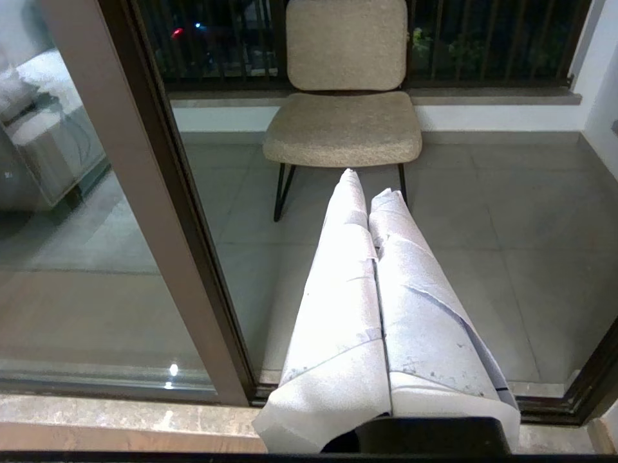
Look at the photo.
Which is at less depth: pixel (314, 29) or pixel (477, 83)?

pixel (314, 29)

Judge whether pixel (258, 285) lies more than 3 metres away from the camera. Write 1 for yes and 0 for no.

0

Pixel (434, 88) is less than 5 metres from camera, true? Write 1 for yes and 0 for no.

1

Let me know the depth of pixel (139, 58). [metres] Digits only.

0.58

State how much farther from the camera pixel (382, 48) is than pixel (501, 328). [metres] Digits only.

0.44

In the actual world, pixel (314, 29) is how far from pixel (382, 48) in metres? Digits only.

0.30

What is the true 3D distance from pixel (258, 285) to pixel (139, 58) in metres? Digits only.

1.14

